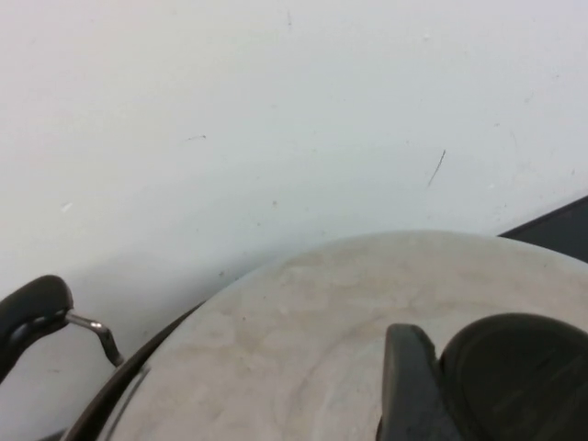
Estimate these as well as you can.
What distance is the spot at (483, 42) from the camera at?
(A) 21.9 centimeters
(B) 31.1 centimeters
(B)
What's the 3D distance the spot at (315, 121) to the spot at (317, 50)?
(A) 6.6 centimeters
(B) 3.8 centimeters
(B)
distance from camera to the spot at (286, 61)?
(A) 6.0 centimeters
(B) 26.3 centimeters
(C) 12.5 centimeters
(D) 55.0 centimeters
(B)
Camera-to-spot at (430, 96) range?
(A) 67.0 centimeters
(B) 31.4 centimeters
(B)
